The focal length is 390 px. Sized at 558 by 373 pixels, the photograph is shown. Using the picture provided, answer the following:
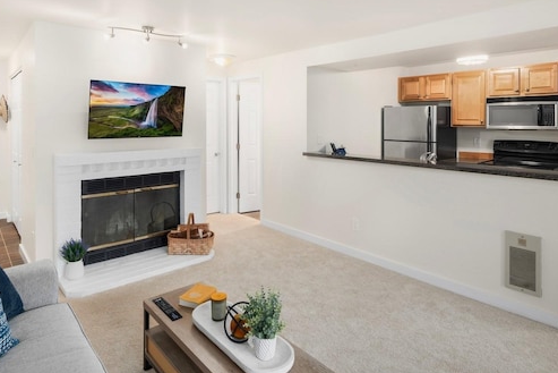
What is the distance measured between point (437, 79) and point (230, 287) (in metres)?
3.95

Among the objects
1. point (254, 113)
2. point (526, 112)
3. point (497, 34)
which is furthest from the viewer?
point (254, 113)

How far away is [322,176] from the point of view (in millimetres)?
4902

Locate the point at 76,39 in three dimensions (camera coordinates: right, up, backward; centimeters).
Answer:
(-193, 140, -367)

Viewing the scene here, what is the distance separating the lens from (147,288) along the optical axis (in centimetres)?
355

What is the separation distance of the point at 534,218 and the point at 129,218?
382cm

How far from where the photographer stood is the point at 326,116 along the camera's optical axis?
525cm

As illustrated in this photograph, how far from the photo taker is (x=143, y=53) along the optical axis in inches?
163

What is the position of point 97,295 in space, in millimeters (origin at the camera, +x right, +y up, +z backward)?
(-1607, -963, -3400)

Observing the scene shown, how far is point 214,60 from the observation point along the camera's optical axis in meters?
5.19

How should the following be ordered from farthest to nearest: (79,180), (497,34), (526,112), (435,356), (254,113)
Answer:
1. (254,113)
2. (526,112)
3. (79,180)
4. (497,34)
5. (435,356)

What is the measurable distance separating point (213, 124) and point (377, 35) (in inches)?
125

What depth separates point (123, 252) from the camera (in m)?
4.20

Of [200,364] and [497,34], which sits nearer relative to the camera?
[200,364]

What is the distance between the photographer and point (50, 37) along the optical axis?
11.6 ft

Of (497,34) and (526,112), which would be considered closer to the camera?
(497,34)

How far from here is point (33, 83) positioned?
3.57 meters

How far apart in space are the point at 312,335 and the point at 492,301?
165 cm

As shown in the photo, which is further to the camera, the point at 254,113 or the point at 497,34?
the point at 254,113

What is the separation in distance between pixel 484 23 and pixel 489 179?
1287 mm

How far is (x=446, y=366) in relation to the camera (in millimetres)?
2427

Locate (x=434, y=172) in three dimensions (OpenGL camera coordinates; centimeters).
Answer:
(147, 13, -372)

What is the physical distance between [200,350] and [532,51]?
16.3 feet
